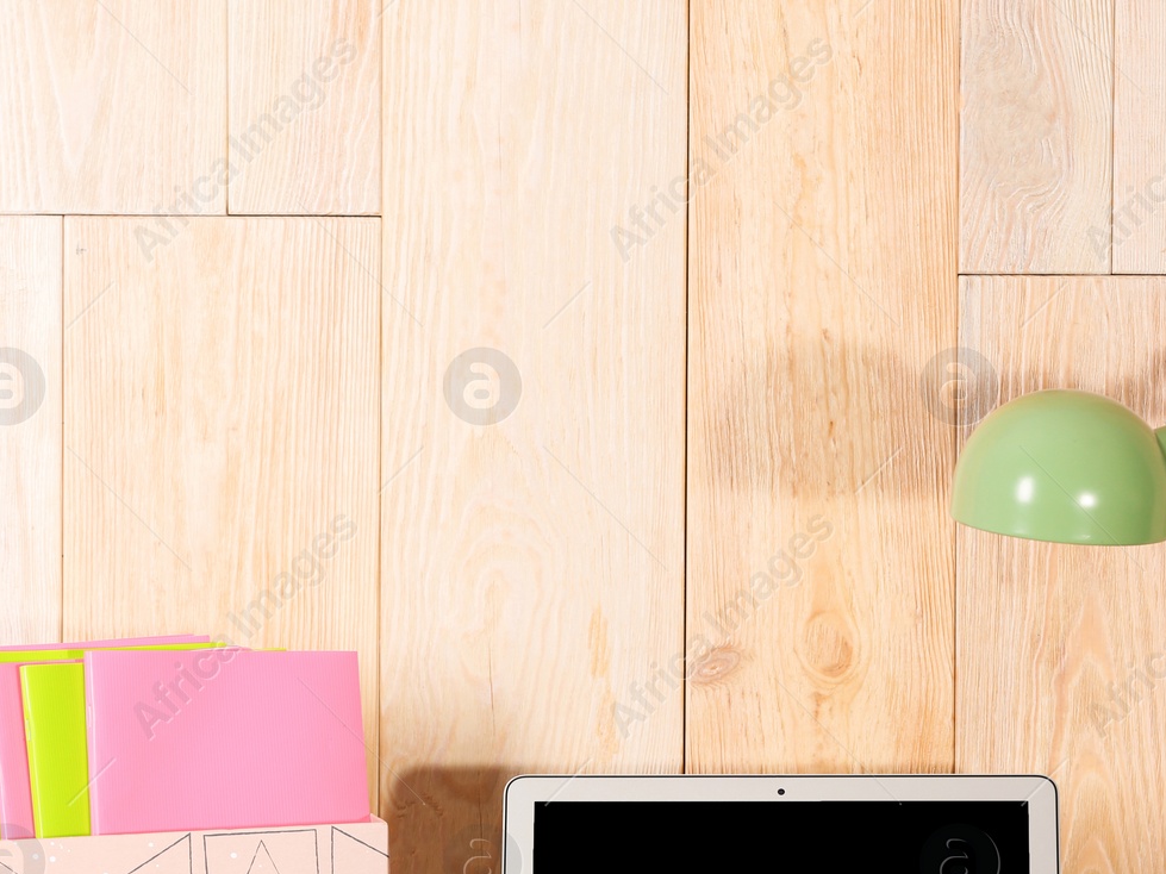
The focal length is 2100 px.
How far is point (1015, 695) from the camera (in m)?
1.352
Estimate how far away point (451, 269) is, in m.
1.344
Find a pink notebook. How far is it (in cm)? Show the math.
Pixel: (223, 740)
Edges: (89, 740), (360, 740)
Span in pixels = 360 - 89 = 271 px
True span ~ 15.6 cm
Distance = focal length * true span / span in pixels = 2100 * 15.6 / 271 = 120.9 cm
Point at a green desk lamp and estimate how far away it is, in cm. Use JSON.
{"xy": [1141, 504], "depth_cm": 114.5}
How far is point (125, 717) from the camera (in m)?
1.192
